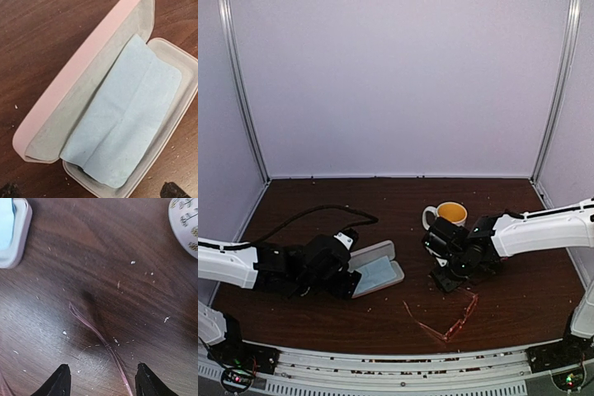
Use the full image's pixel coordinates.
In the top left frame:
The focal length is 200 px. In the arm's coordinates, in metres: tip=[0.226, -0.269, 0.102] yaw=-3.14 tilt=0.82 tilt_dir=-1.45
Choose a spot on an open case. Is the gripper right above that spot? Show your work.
Open case: pixel (82, 62)
Where the gripper would land: (101, 183)
Gap right in the image ≈ -0.007 m
Gap up in the image ≈ 0.078 m
Image right, in the arm's axes = (cos(yaw), sin(yaw)) = (cos(-3.14), sin(-3.14)) = (-1.000, -0.002)
Image up, in the arm's axes = (-sin(yaw), cos(yaw)) = (0.002, -1.000)
Move = gap right × image right + gap up × image up = -0.007 × (-1.000, -0.002) + 0.078 × (0.002, -1.000) = (0.007, -0.078) m
New position = tip + move = (0.226, -0.269) + (0.007, -0.078) = (0.233, -0.347) m
Distance to move = √(0.007² + (-0.078)²) = 0.078 m
Lined up (within 0.02 m)? 0.078 ≥ 0.02, so no
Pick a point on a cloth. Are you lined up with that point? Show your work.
Cloth: pixel (126, 120)
Where the gripper would land: (101, 183)
Gap right in the image ≈ 0.022 m
Gap up in the image ≈ 0.057 m
Image right, in the arm's axes = (cos(yaw), sin(yaw)) = (cos(-3.14), sin(-3.14)) = (-1.000, -0.002)
Image up, in the arm's axes = (-sin(yaw), cos(yaw)) = (0.002, -1.000)
Move = gap right × image right + gap up × image up = 0.022 × (-1.000, -0.002) + 0.057 × (0.002, -1.000) = (-0.022, -0.057) m
New position = tip + move = (0.226, -0.269) + (-0.022, -0.057) = (0.204, -0.326) m
Distance to move = √((-0.022)² + (-0.057)²) = 0.061 m
Lined up (within 0.02 m)? 0.061 ≥ 0.02, so no
